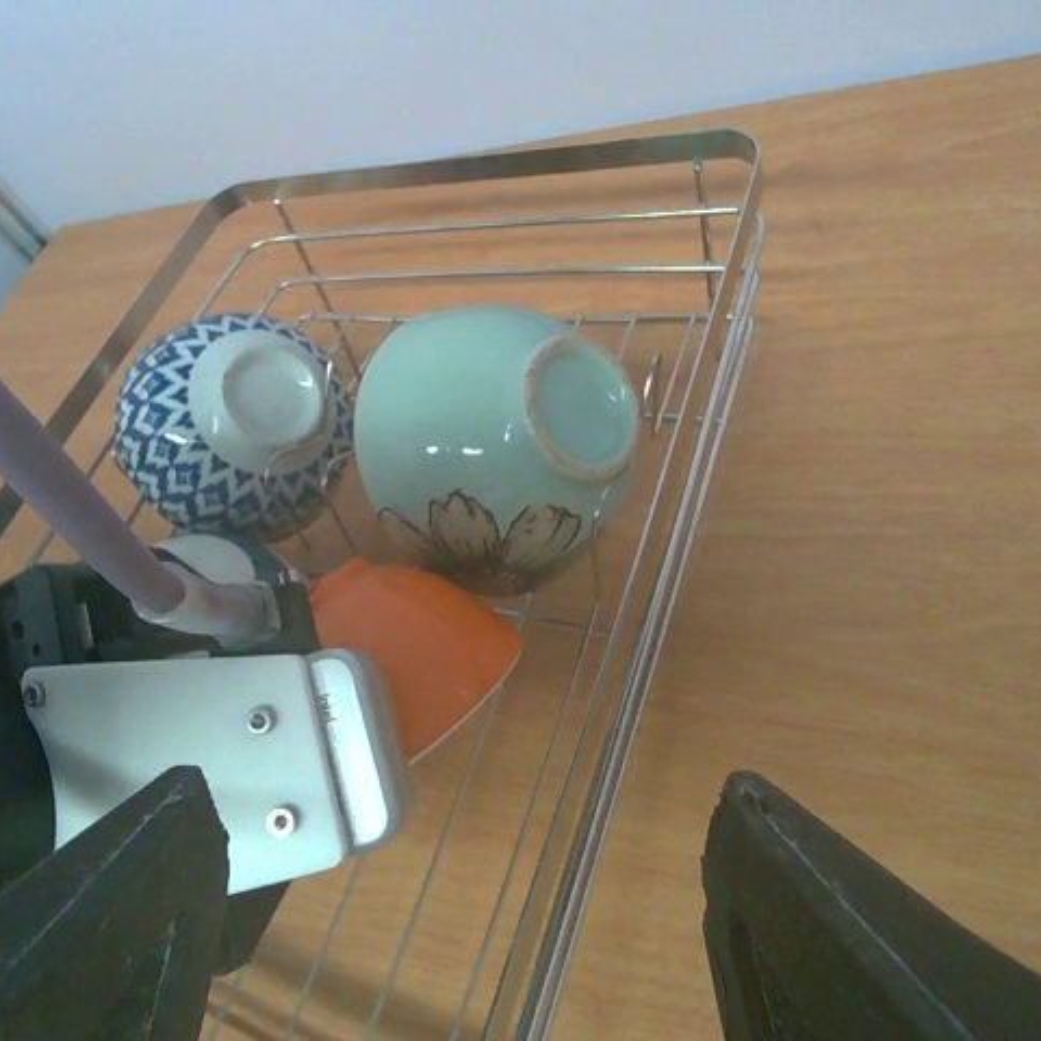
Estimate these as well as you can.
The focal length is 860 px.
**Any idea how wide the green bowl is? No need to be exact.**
~4in

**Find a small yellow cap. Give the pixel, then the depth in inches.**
not visible

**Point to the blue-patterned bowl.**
(207, 434)

